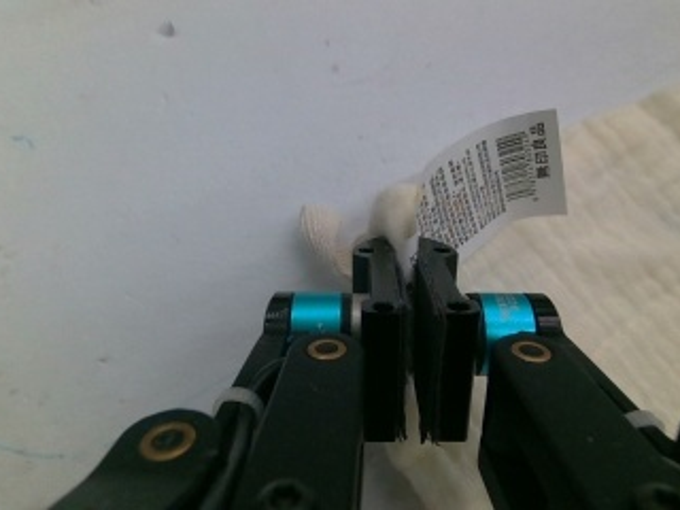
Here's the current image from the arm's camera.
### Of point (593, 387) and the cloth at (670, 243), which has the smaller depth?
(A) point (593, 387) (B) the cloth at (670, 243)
(A) point (593, 387)

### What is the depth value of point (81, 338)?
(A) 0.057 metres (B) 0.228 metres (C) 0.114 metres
(C) 0.114 metres

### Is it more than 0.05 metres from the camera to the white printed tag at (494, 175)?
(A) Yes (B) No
(A) Yes

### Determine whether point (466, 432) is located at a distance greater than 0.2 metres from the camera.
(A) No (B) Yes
(A) No

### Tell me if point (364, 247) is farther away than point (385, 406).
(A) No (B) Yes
(B) Yes

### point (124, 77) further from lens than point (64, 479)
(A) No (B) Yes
(B) Yes

